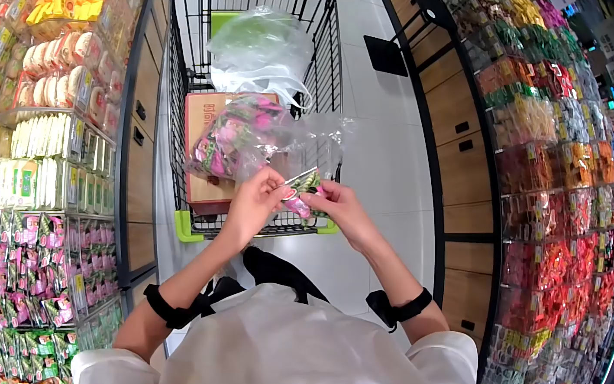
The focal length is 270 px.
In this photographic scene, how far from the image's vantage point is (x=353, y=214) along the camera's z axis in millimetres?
358

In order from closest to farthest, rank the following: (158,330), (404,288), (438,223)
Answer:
1. (158,330)
2. (404,288)
3. (438,223)

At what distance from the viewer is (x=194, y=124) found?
70.3 centimetres

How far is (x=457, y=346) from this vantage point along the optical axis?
25.1 centimetres

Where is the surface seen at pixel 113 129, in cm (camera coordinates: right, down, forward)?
(-59.1, -21.0, 65.3)

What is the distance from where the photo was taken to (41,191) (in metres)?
0.332

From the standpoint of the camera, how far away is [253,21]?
74.8cm

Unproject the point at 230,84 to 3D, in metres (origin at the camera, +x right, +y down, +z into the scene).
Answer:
(-0.245, -0.367, 0.818)

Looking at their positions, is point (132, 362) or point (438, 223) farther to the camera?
point (438, 223)

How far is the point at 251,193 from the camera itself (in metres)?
0.339

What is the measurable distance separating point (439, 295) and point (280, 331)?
190.0cm

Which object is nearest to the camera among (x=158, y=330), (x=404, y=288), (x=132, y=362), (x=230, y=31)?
(x=132, y=362)

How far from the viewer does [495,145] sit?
4.342 feet

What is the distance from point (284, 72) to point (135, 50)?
584 mm

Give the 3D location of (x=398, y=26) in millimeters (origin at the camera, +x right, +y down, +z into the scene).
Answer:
(971, -1608, 2154)

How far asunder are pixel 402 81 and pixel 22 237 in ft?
7.915

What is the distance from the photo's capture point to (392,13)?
2.164 m

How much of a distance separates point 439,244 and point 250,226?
1805 millimetres

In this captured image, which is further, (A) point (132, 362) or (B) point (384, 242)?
(B) point (384, 242)

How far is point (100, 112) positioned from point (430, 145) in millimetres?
2056

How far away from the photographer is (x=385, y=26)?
219.0 cm

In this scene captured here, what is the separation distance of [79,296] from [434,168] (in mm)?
2147
